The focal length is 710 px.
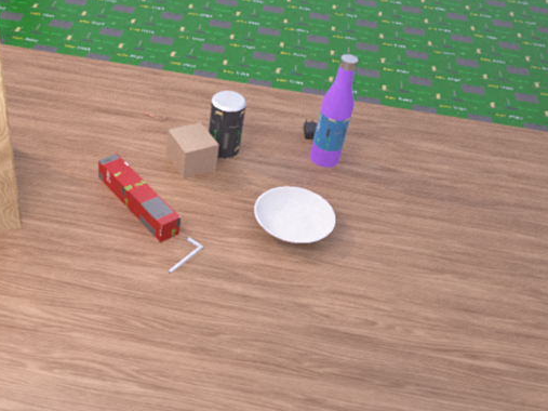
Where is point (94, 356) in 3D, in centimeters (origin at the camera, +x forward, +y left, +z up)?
(102.2, 26.4, -22.2)

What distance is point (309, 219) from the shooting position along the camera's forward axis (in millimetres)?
1312

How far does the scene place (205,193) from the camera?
1329 mm

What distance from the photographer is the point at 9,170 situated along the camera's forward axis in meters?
1.101

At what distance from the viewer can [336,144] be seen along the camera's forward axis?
1.406 m

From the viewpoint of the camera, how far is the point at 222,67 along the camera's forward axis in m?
2.936

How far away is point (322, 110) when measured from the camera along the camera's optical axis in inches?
54.10

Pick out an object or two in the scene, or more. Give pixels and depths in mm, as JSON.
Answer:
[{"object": "box", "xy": [191, 149], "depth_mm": 1317}, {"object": "bottle", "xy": [334, 116], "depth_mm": 1360}, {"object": "can", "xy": [227, 122], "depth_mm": 1350}]

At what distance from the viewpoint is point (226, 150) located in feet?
4.577

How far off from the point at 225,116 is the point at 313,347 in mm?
482

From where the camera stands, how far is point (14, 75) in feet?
4.999

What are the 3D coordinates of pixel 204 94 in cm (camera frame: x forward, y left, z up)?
(157.3, 15.4, 24.7)
